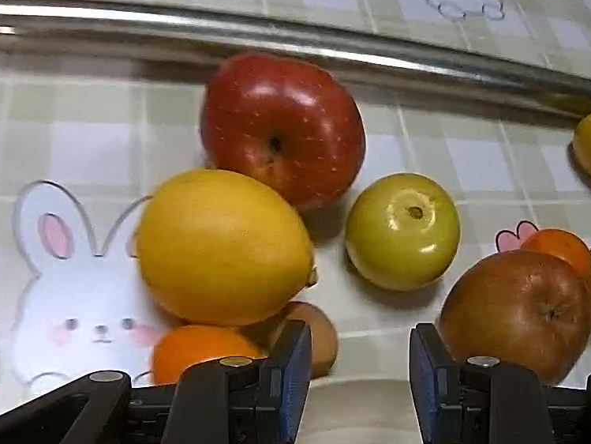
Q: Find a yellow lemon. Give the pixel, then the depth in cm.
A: (222, 254), 18.3 centimetres
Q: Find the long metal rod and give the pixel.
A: (210, 36)
